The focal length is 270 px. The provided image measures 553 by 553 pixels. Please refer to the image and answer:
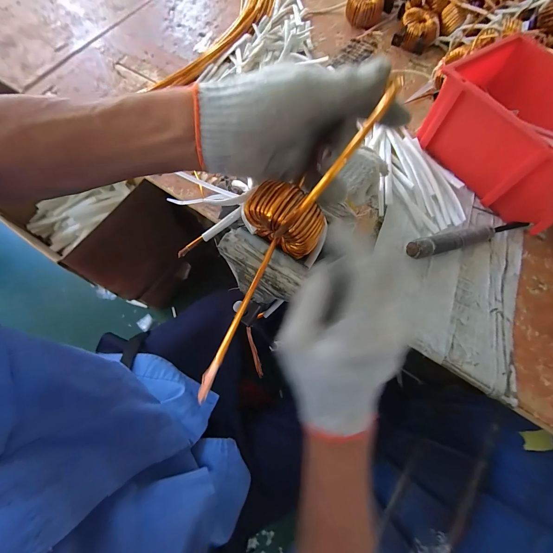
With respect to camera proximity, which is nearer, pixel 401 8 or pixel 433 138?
pixel 433 138

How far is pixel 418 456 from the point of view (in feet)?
2.59

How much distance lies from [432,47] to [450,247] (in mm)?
471

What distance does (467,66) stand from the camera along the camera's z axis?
387 millimetres

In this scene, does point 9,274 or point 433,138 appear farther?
point 9,274

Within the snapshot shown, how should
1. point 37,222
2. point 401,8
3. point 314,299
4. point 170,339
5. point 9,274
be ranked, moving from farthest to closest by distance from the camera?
1. point 9,274
2. point 37,222
3. point 401,8
4. point 170,339
5. point 314,299

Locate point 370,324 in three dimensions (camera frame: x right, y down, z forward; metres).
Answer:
(0.059, 0.030, 0.173)

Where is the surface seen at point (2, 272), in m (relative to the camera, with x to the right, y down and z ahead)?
(-1.160, -0.019, 1.164)

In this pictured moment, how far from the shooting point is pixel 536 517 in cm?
41.6

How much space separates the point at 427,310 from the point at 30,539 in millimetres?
435

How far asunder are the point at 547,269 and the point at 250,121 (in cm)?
47.0

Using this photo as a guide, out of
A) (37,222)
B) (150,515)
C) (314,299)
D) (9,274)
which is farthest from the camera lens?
(9,274)

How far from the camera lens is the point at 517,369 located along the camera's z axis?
0.35m

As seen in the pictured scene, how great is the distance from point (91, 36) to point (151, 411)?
777 millimetres

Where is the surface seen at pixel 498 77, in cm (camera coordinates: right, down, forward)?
(35.7, -31.9, 44.1)

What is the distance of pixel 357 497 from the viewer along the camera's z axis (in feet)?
0.65

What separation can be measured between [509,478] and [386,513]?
44.4 cm

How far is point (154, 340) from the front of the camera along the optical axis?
20.49 inches

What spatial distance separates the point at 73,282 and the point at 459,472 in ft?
5.00

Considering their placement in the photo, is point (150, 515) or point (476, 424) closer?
point (150, 515)

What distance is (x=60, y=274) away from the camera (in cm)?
122.6

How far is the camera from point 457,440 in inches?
27.10

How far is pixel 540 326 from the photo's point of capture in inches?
14.48
